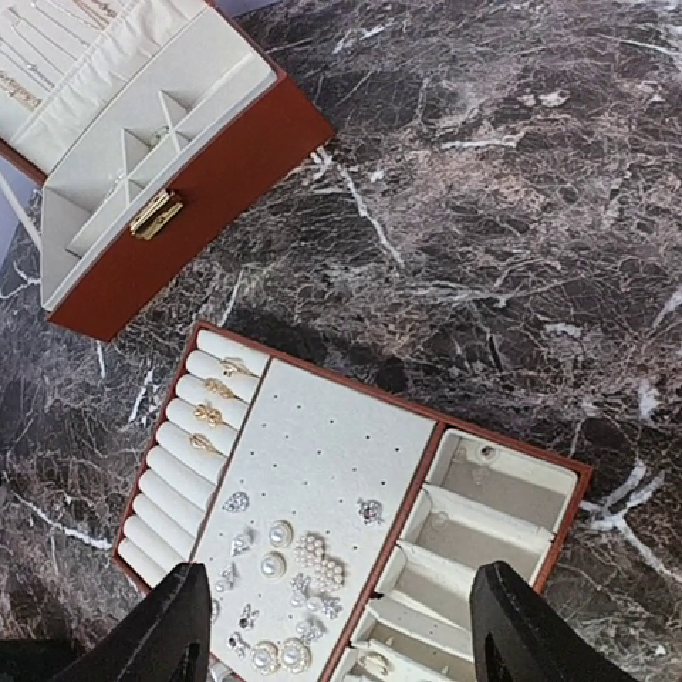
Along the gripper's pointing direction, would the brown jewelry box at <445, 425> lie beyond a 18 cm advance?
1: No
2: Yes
1

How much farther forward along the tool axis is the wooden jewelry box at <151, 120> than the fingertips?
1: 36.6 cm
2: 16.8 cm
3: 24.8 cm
1

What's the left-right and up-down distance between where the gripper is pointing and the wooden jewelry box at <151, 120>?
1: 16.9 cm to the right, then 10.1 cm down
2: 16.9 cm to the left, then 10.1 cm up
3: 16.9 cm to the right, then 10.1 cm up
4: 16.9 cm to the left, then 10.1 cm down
2

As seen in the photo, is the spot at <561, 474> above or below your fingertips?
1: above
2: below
1

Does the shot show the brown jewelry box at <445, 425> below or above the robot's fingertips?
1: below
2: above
2

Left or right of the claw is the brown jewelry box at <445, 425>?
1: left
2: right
2

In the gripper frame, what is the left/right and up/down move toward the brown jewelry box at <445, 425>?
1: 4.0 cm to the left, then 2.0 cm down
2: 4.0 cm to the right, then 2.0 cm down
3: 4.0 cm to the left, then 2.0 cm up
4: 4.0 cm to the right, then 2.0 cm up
2

